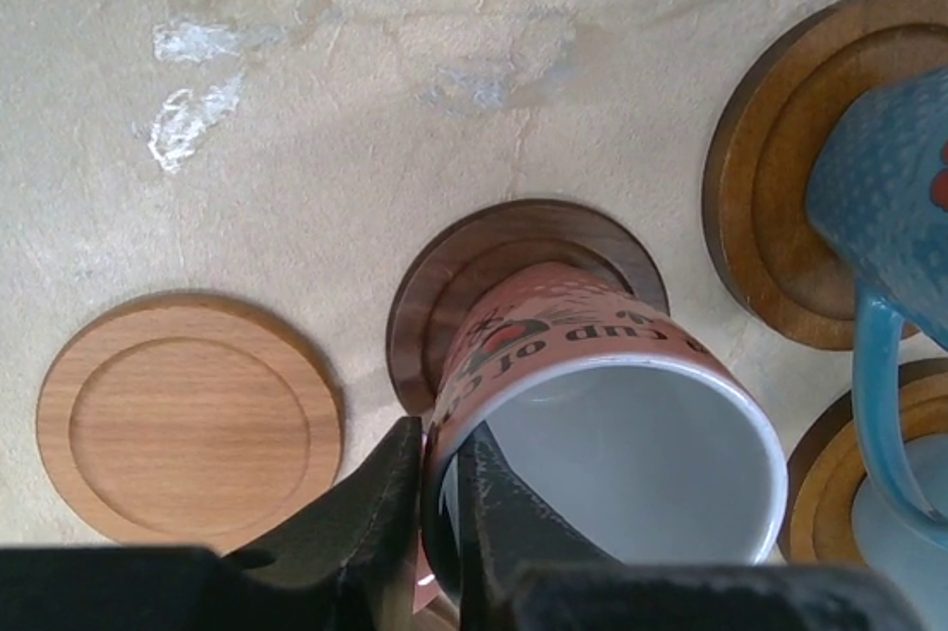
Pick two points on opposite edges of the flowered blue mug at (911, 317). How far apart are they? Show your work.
True size ~ 11.0 cm
Edges: (911, 81), (911, 527)
Apparent size = 527 - 81 = 446 px
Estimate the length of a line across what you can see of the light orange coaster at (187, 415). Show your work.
True size ~ 8.9 cm
Edges: (36, 422), (342, 422)
Apparent size = 342 - 36 = 306 px
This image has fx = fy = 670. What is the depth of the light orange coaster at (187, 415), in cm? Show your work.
Distance from the camera = focal length * true size / apparent size = 670 * 8.9 / 306 = 19.5 cm
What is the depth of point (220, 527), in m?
0.22
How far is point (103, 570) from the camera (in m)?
0.03
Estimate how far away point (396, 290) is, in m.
0.20
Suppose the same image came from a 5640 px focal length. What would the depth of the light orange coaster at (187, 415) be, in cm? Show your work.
Distance from the camera = focal length * true size / apparent size = 5640 * 8.9 / 306 = 164.0 cm
